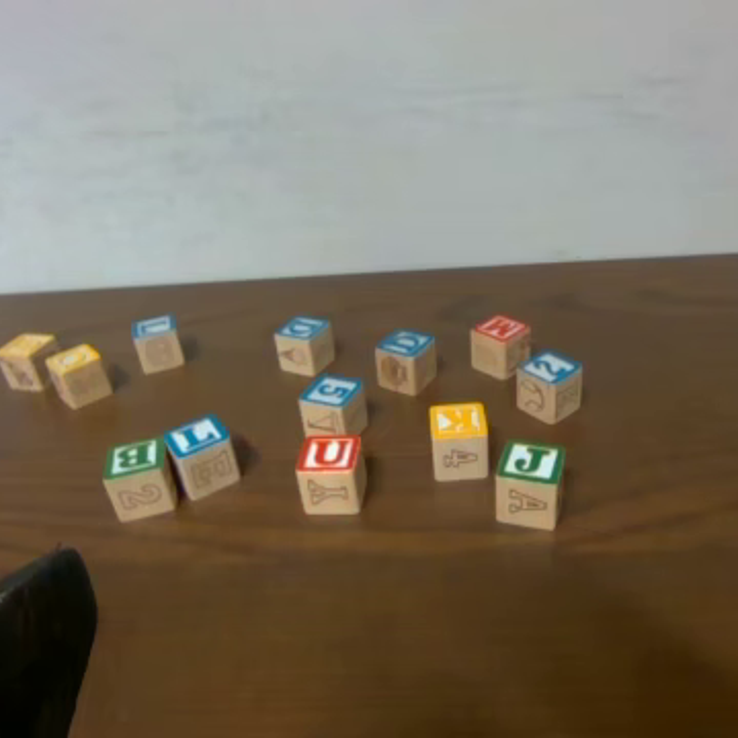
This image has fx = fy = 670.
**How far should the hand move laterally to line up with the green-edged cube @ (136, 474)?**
left 0.148 meters

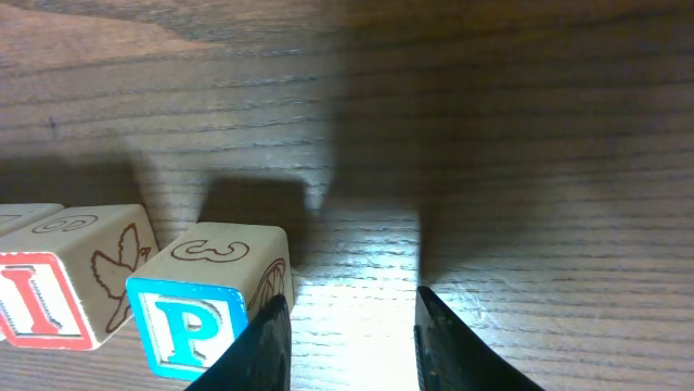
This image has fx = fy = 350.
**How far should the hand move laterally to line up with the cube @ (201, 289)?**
left 0.032 meters

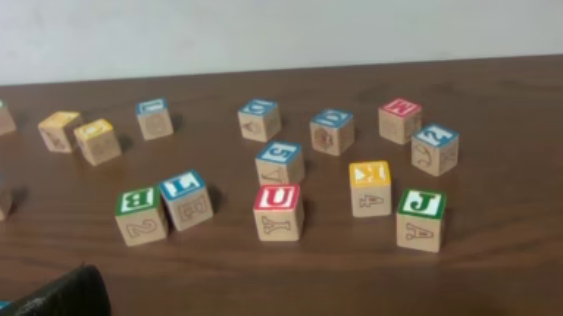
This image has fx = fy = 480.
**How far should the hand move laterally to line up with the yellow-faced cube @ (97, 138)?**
left 0.232 meters

